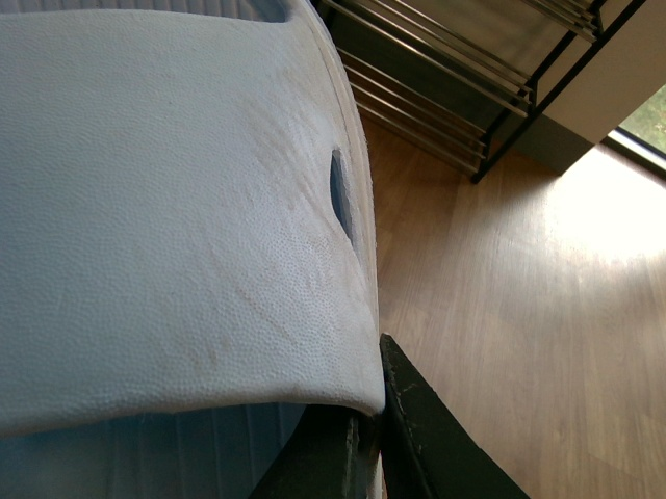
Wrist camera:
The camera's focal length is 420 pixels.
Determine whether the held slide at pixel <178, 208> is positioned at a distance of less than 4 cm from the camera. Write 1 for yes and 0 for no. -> 0
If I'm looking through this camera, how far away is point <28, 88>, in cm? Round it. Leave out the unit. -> 7
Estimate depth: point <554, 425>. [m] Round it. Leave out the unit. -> 0.63
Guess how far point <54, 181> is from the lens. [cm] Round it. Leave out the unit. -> 6
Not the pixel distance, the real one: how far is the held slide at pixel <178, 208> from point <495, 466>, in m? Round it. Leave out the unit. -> 0.06
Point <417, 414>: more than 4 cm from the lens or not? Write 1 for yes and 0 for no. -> 1
